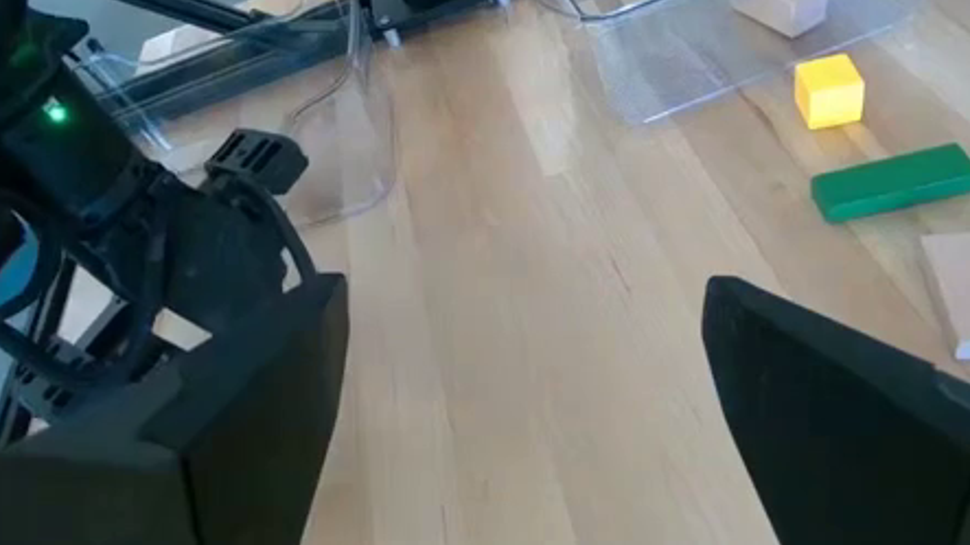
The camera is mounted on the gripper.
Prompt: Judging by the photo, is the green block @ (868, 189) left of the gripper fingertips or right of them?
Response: right

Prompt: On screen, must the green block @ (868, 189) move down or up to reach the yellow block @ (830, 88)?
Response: up

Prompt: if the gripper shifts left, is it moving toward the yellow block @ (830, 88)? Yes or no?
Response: no

